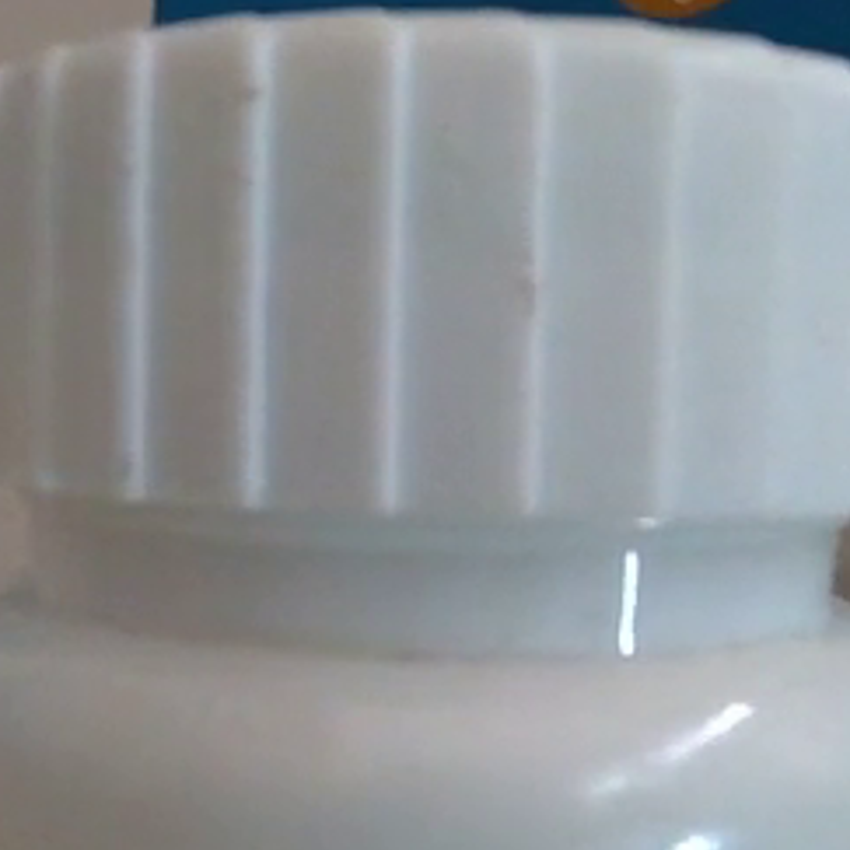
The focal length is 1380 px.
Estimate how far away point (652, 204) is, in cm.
4.3
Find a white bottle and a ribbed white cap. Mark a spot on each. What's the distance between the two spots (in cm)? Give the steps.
White bottle: at (425, 767), depth ≈ 4.6 cm
Ribbed white cap: at (449, 267), depth ≈ 4.3 cm
Offset in the image plane ≈ 1.6 cm
Depth offset = 4.6 - 4.3 = 0.3 cm
Distance = √(offset in the image plane² + depth offset²) = √(1.6² + 0.3²) = 1.6 cm
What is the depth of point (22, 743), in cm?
5.2
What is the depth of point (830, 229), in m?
0.047
